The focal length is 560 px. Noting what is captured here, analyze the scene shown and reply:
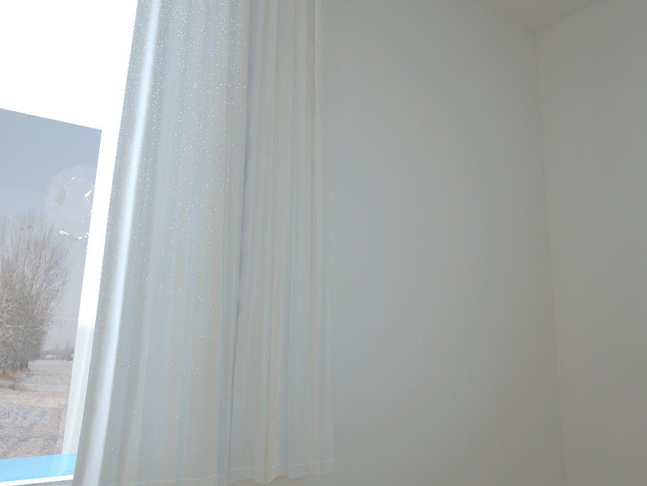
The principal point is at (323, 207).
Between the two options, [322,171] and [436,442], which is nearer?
[322,171]

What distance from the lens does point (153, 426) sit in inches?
59.0

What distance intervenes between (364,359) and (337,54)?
3.92 ft

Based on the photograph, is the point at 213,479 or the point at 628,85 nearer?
the point at 213,479

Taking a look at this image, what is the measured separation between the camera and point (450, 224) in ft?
8.00

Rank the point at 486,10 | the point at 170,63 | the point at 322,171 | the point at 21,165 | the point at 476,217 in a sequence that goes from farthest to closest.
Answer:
the point at 486,10
the point at 476,217
the point at 322,171
the point at 170,63
the point at 21,165

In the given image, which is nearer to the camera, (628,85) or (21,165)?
(21,165)

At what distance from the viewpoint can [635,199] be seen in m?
2.49

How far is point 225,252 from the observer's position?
1.71 meters

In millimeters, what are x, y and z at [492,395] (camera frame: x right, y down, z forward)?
(724, 804, 2394)

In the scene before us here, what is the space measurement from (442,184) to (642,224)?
890 millimetres

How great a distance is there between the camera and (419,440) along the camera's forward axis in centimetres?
213

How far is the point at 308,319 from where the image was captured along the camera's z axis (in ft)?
6.16

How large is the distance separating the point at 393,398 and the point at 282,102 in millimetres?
1170

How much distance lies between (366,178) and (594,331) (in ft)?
4.29

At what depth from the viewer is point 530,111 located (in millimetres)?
2922

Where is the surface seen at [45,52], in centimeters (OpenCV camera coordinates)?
(-85, -47, 171)

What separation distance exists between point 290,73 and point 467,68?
107 cm

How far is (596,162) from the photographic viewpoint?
267cm

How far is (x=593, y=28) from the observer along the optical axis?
2.79 metres

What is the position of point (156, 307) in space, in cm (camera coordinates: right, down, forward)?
(-47, 28, 156)

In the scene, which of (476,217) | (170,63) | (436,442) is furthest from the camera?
(476,217)

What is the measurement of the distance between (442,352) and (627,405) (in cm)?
86
